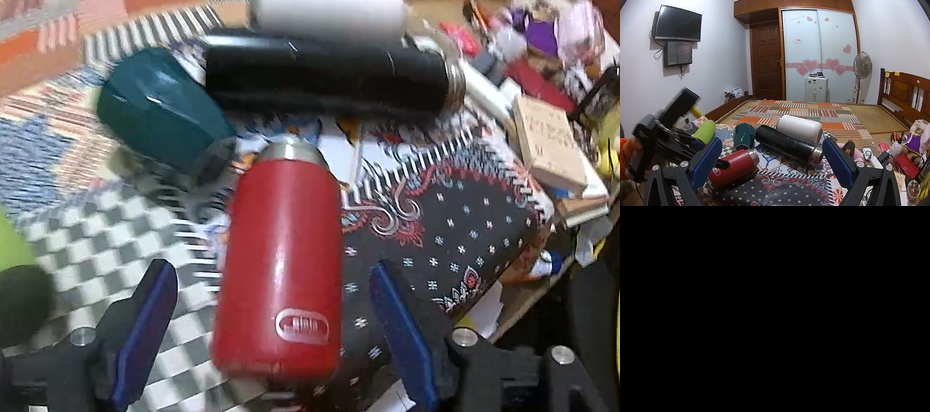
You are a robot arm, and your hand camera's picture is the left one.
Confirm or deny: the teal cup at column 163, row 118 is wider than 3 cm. yes
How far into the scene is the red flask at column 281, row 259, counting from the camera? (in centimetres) 12.4 cm
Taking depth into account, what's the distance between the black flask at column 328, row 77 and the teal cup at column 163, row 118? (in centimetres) 12.1 cm
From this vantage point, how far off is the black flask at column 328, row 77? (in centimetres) 25.4 cm
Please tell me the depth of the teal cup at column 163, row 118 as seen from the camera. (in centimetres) 20.4 cm
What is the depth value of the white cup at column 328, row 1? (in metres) 0.275 m
